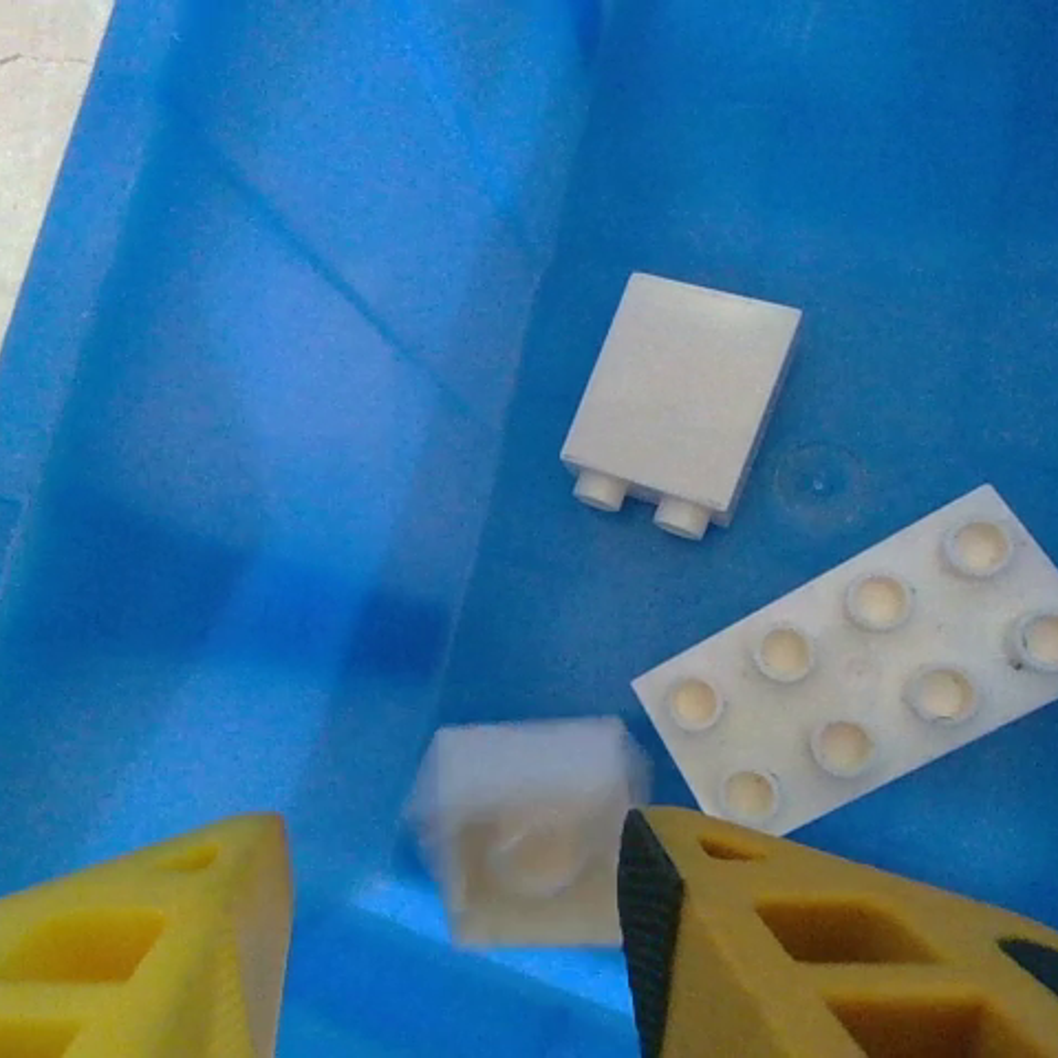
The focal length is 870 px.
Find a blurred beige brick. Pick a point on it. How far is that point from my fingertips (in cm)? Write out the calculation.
Where the fingertips would meet: pixel (455, 858), depth: about 9.3 cm
Blurred beige brick: pixel (523, 838), depth: about 13.4 cm
Ahead = object depth - fingertip depth = 13.4 - 9.3 = 4.1 cm
Right of the fingertips: about 1.1 cm
Down from the fingertips: about 1.3 cm
Distance = sqrt(ahead^2 + right^2 + down^2) = sqrt(4.1^2 + 1.1^2 + 1.3^2) = 4.4 cm
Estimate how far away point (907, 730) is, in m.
0.131
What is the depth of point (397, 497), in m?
0.153
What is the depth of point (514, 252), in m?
0.176
